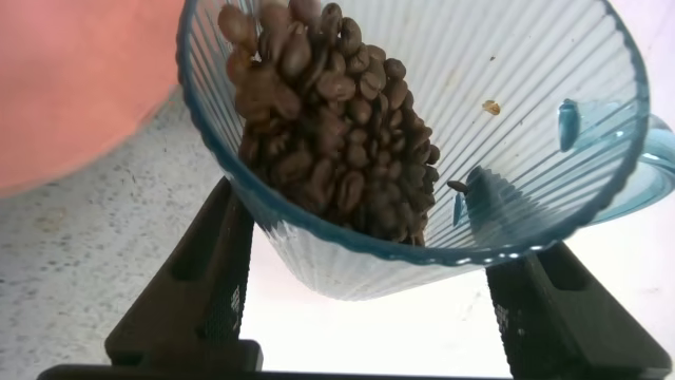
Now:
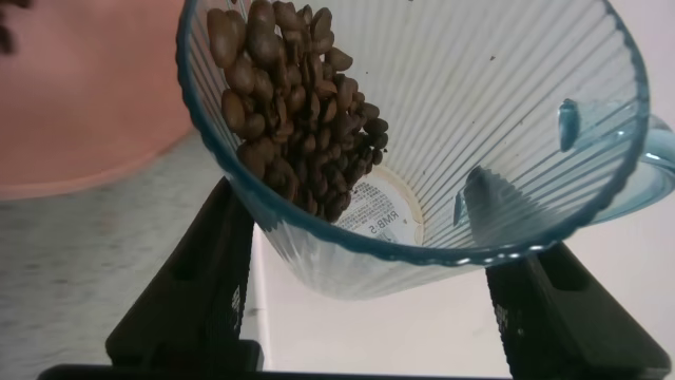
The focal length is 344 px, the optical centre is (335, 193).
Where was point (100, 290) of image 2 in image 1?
[44, 289]
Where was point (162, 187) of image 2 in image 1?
[120, 182]
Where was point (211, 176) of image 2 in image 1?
[177, 172]
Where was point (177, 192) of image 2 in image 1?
[138, 188]
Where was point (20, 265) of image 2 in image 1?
out of view
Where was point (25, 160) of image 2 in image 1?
out of view
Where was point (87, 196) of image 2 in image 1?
[28, 193]
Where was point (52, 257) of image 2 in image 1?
out of view
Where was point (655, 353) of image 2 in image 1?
on the gripper
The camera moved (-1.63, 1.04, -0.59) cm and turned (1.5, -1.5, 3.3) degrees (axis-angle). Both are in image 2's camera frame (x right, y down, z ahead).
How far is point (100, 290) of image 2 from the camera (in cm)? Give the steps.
Same point in image 1: (44, 289)
Lens distortion: small
With the camera's turn undone = (44, 289) rotated by (-1.5, 1.5, -3.3) degrees = (63, 313)
Disparity in x = 63 − 100 = -37 px
Pixels from centre = 63 − 335 = -272 px
Depth = (focal length × move right − pixels from centre × move ahead) / disparity = (344 × (-1.63) − (-272) × (-0.59)) / (-37) = (-560.72 − 160.48) / (-37) = -721.2 / (-37) = 19.5 cm
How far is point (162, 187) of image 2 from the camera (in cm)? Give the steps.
Same point in image 1: (120, 182)
Lens distortion: small
With the camera's turn undone = (120, 182) rotated by (-1.5, 1.5, -3.3) degrees = (132, 203)
Disparity in x = 132 − 162 = -30 px
Pixels from centre = 132 − 335 = -203 px
Depth = (focal length × move right − pixels from centre × move ahead) / disparity = (344 × (-1.63) − (-203) × (-0.59)) / (-30) = (-560.72 − 119.77) / (-30) = -680.49 / (-30) = 22.7 cm
